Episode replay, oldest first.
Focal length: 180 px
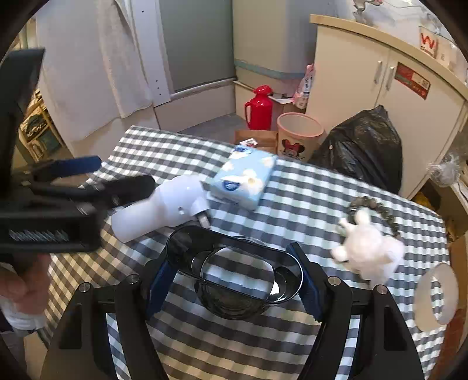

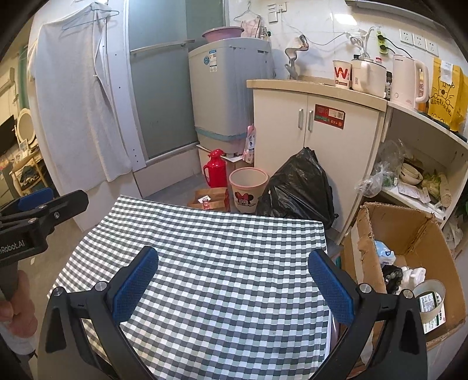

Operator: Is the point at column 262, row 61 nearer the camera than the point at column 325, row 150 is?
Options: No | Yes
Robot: No
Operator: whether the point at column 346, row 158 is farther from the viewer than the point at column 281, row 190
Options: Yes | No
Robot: No
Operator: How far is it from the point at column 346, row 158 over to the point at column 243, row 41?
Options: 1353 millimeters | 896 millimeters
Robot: 896 millimeters
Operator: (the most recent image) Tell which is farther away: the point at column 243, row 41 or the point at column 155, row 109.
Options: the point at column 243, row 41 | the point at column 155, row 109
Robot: the point at column 155, row 109
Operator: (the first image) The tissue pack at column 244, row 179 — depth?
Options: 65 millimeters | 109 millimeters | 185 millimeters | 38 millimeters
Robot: 185 millimeters
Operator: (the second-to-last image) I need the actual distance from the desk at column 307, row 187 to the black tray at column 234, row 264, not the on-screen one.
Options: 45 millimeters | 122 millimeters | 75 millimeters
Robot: 122 millimeters
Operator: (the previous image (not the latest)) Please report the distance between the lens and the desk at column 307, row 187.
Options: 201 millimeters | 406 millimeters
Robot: 201 millimeters
